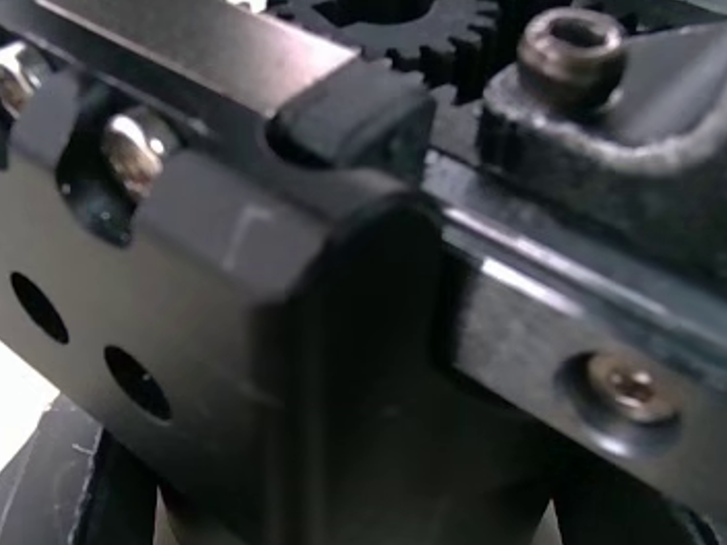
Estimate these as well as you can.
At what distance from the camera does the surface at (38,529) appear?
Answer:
0.060 metres
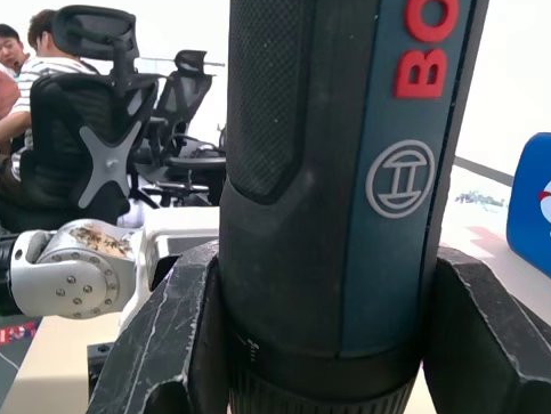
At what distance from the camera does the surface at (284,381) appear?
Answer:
0.072 metres
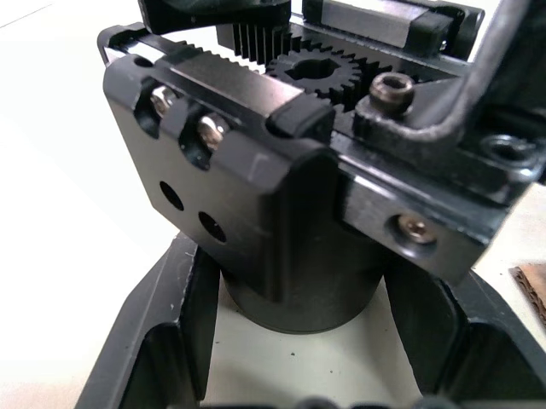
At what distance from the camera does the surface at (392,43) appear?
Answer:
0.068 metres
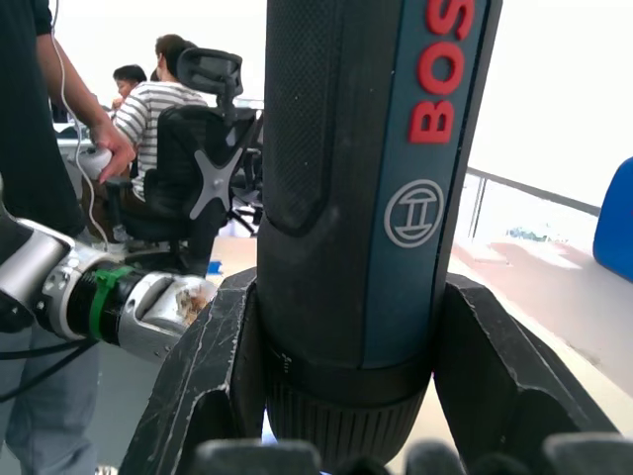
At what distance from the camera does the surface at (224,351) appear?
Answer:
0.062 metres
